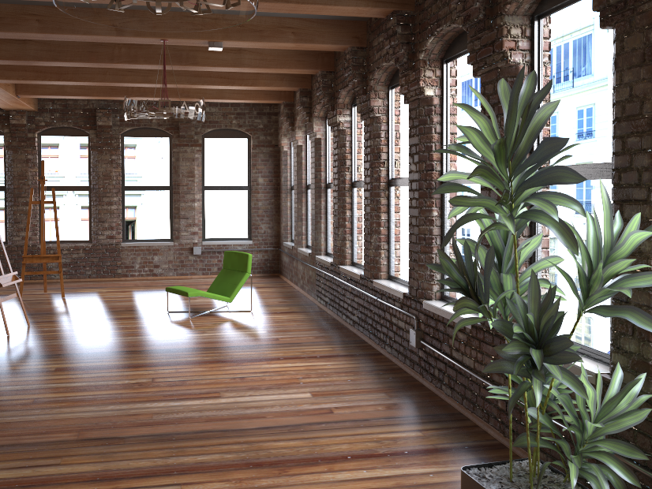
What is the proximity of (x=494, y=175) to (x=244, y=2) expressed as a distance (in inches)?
50.4

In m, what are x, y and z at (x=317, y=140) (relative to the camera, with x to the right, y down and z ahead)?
(-0.12, -1.51, 10.13)

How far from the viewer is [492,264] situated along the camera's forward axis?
3.01 meters

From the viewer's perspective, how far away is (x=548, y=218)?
9.16 feet

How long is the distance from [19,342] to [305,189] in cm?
540

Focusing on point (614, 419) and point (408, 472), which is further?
point (408, 472)

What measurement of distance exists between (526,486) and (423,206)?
10.1 ft

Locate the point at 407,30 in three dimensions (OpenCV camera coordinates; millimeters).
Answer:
(687, -1802, 5822)

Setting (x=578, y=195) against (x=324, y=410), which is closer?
(x=578, y=195)

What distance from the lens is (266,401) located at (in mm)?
5380

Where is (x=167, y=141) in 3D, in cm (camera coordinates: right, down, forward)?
(-300, -195, 1315)

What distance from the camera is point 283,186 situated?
13.1 m

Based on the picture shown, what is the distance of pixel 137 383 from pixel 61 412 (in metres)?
0.84

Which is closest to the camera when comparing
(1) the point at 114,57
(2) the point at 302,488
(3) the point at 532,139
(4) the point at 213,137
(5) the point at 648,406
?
(3) the point at 532,139

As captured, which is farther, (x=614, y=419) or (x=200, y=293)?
(x=200, y=293)

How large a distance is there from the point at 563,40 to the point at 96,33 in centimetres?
451

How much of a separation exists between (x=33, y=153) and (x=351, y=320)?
748 cm

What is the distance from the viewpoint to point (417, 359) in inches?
238

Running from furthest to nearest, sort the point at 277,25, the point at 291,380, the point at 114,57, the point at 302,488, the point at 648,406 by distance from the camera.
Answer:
the point at 114,57 → the point at 277,25 → the point at 291,380 → the point at 302,488 → the point at 648,406

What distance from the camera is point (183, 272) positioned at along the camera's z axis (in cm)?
1321

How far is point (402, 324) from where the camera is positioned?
6.44 meters

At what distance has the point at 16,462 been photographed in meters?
4.16

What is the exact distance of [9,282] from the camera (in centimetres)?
803
